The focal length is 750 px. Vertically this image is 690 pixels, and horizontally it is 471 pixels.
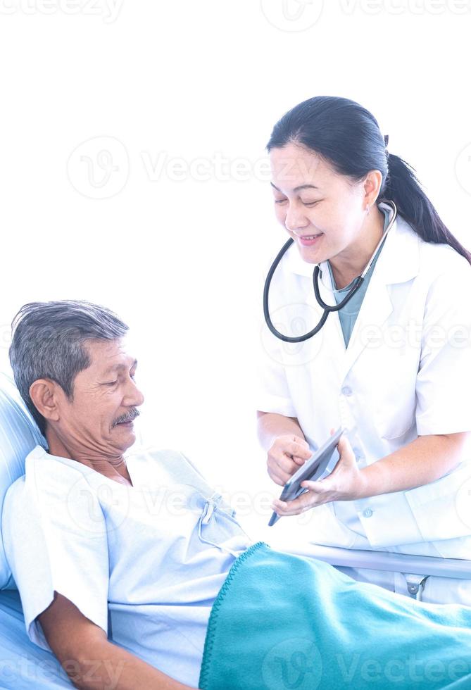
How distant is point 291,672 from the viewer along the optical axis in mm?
1246

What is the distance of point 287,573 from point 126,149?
140cm

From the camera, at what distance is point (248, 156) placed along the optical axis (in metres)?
2.24

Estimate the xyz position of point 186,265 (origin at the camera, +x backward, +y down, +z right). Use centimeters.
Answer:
(-233, -24, -15)

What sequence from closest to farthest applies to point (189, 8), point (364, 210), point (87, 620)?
point (87, 620), point (364, 210), point (189, 8)

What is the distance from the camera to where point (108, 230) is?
235 centimetres

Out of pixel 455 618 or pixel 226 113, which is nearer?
pixel 455 618

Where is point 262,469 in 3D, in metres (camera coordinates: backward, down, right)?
(-2.42, 0.40, 0.09)

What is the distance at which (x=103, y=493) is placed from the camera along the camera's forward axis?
4.88 ft

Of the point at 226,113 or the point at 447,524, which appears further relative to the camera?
the point at 226,113

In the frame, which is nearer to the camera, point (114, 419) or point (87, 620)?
point (87, 620)

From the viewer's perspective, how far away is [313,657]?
4.11 feet

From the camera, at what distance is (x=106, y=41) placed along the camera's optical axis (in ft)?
7.36

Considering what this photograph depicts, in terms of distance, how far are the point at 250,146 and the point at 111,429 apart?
1050mm

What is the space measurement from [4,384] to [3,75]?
1116mm

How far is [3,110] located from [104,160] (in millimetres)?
370

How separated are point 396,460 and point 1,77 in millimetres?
1666

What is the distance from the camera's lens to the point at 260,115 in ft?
7.30

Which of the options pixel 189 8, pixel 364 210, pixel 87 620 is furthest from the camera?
pixel 189 8

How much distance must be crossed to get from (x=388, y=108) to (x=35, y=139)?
106cm

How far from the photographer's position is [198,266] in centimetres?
232

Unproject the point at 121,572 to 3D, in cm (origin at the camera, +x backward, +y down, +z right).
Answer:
(-143, 43, -22)

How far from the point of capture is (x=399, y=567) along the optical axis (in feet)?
5.20
